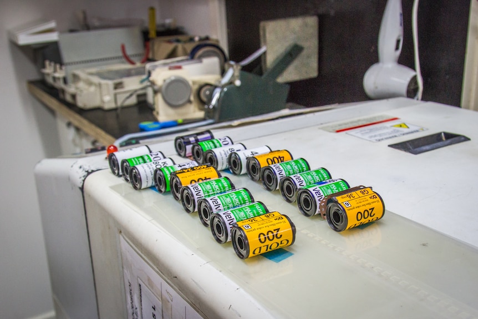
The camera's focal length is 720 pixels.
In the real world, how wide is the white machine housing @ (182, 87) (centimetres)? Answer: 17.9 centimetres
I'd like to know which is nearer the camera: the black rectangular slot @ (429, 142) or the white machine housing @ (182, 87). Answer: the black rectangular slot
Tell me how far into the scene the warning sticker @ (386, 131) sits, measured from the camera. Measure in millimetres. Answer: 1100 millimetres
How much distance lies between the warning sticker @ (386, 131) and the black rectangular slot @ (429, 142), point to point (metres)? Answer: 0.072 metres
